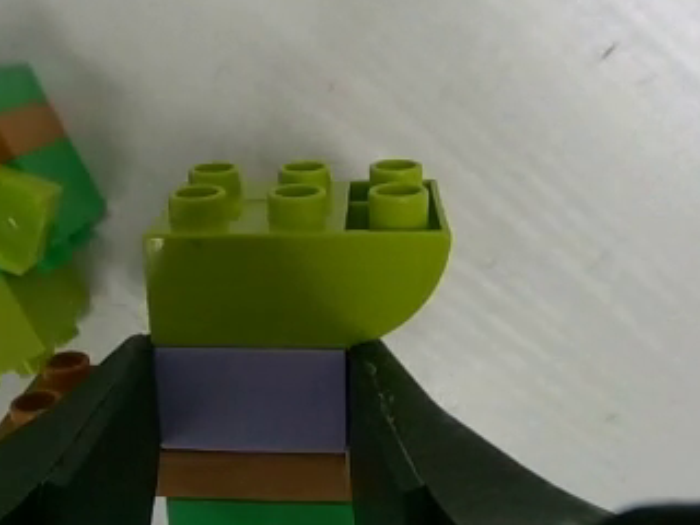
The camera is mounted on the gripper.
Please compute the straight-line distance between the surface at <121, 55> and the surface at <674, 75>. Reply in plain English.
The distance from the surface at <121, 55> to the surface at <674, 75> is 120 millimetres.
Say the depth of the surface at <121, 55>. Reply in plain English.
In this image, the depth of the surface at <121, 55> is roughly 188 millimetres.
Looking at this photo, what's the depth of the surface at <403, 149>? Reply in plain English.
Along the camera's viewing axis, the surface at <403, 149> is 194 millimetres out.
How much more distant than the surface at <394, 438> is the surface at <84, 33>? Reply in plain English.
From the camera, the surface at <84, 33> is more distant than the surface at <394, 438> by 89 millimetres.
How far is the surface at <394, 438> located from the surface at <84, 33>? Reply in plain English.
As the crow flies, the surface at <394, 438> to the surface at <84, 33> is 130 millimetres.
